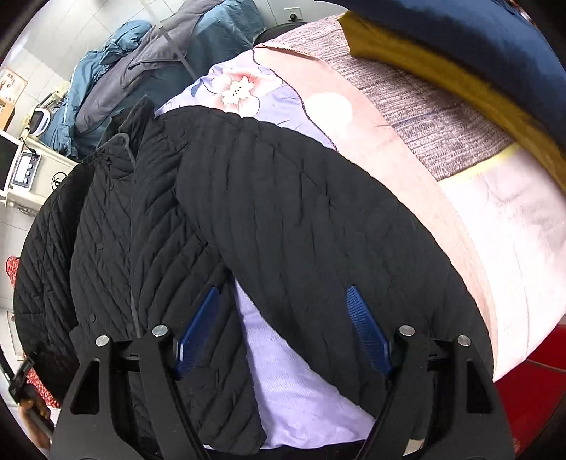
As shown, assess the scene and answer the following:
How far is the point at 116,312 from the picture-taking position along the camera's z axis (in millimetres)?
282

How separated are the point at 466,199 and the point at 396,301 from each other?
0.159 metres

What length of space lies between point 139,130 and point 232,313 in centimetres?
38.0

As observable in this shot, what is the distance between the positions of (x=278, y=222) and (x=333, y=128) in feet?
0.517

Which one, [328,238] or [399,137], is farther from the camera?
[399,137]

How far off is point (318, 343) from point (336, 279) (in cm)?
6.2

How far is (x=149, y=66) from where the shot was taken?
0.511 meters

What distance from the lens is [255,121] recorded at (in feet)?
0.855

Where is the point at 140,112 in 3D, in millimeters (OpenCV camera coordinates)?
(-289, -239, 325)

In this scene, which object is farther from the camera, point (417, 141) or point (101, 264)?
point (101, 264)

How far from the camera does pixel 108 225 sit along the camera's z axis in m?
0.327

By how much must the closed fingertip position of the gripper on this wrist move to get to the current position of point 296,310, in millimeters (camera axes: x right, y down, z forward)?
(12, 35, 54)

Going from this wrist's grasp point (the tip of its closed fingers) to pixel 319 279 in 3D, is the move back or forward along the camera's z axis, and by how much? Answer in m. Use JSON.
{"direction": "forward", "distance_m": 0.051}

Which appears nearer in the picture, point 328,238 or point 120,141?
point 328,238

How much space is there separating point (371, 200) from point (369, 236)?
0.118 feet

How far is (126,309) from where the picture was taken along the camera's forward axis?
27.9 centimetres

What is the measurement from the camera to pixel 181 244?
0.865 ft

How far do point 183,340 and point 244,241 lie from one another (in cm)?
14.1

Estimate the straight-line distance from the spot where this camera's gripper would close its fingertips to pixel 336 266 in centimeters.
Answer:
6.6

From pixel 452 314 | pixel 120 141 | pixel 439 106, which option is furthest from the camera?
pixel 120 141

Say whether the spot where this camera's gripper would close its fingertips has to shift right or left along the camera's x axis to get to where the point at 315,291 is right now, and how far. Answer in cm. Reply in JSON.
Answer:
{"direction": "right", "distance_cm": 2.7}

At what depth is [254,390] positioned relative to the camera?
217 mm

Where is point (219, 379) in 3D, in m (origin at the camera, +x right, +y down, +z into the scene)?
(-0.073, 0.174, 0.202)

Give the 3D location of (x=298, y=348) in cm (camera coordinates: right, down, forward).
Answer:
(1.5, 11.5, 19.0)

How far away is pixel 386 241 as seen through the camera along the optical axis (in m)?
0.175

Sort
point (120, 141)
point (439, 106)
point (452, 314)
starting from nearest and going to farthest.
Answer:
point (452, 314) → point (439, 106) → point (120, 141)

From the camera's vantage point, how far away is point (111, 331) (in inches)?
10.77
